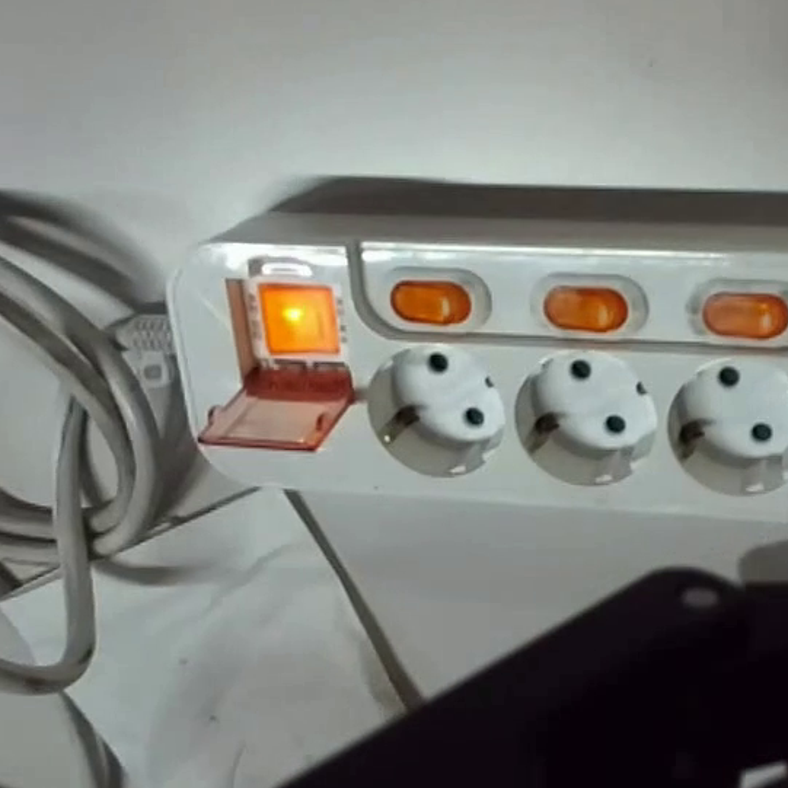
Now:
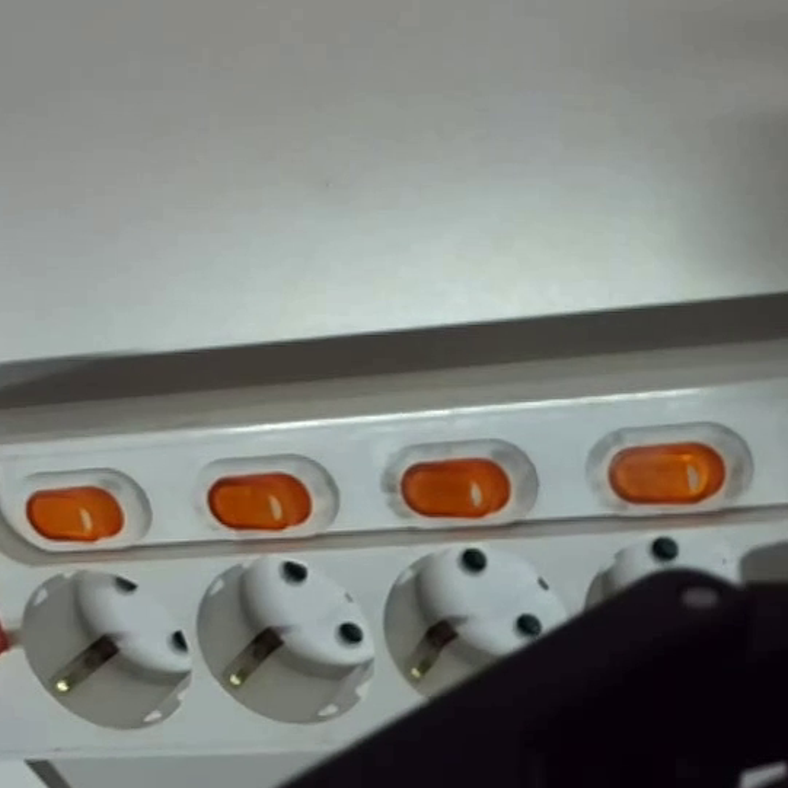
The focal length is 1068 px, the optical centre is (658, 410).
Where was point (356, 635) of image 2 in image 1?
[619, 426]
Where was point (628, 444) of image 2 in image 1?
out of view
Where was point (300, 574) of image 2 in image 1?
[584, 373]
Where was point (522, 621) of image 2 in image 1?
[756, 429]
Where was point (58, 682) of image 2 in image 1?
[385, 435]
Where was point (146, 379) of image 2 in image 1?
[462, 204]
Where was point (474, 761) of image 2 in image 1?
on the gripper
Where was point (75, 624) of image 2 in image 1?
[391, 393]
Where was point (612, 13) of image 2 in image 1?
out of view
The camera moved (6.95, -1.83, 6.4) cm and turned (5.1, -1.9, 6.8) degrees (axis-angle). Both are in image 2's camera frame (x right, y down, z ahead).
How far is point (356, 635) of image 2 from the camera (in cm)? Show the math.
Match in image 1: (619, 426)
Lens distortion: small
Corrected for the turn = (619, 426) rotated by (-5.1, 1.9, -6.8) degrees = (662, 524)
Disparity in x = 662 - 356 = 306 px
Pixels from centre = 662 - 658 = 4 px
Depth = (focal length * move right - pixels from centre * move ahead) / disparity = (1068 * 6.95 - 4 * 6.4) / 306 = (7422.6 - 25.6) / 306 = 7397 / 306 = 24.2 cm
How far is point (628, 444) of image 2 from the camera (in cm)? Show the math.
Match in image 1: out of view, so can't triangulate
Depth ≈ 20.1 cm
